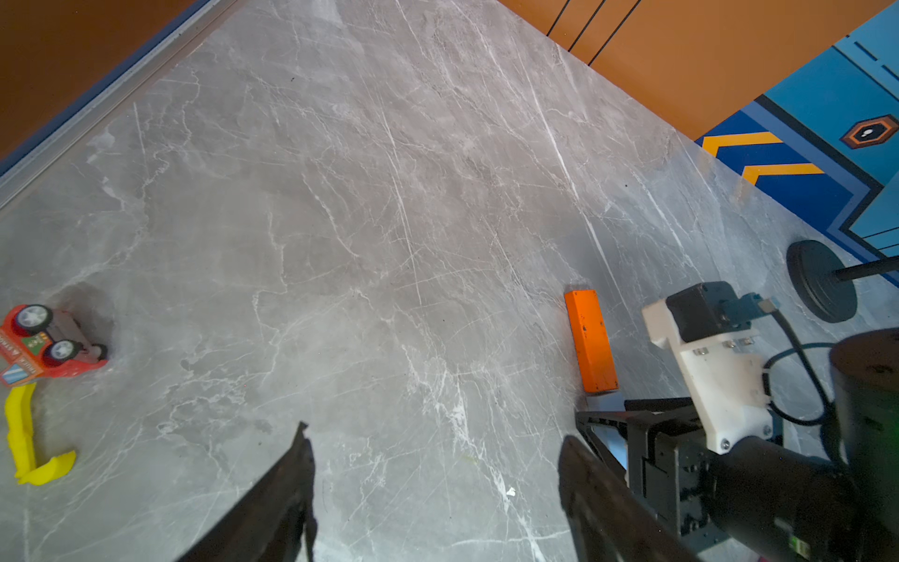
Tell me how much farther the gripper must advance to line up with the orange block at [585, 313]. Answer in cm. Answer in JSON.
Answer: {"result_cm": 19.5}
